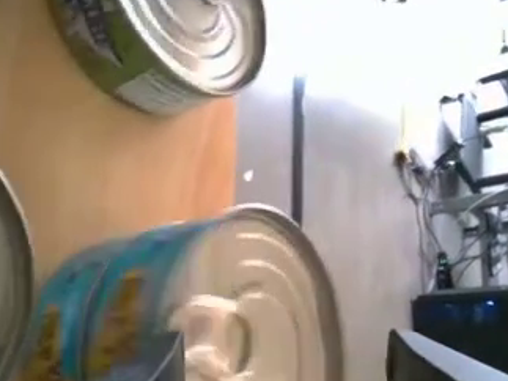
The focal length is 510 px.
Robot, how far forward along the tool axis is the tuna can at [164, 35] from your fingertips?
95 mm
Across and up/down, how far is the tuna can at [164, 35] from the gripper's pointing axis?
left by 39 mm, then up by 68 mm
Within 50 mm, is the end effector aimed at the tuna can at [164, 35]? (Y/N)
N
